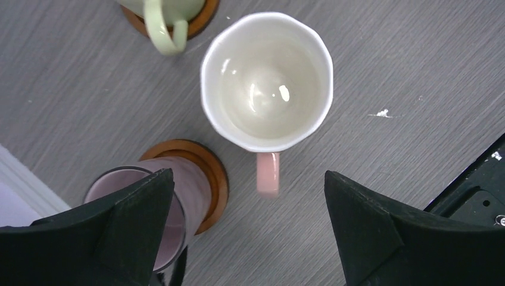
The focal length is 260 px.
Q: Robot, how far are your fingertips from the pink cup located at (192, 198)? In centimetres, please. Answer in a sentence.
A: Right now, the pink cup located at (192, 198) is 8.7 cm from the gripper tips.
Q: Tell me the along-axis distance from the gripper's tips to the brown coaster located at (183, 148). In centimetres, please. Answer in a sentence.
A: The remaining forward travel before the fingers are even with the brown coaster located at (183, 148) is 9.3 cm.
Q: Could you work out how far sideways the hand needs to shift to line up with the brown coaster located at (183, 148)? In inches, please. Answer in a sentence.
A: Compared with the fingertips, the brown coaster located at (183, 148) sits off to the side by 2.8 in left.
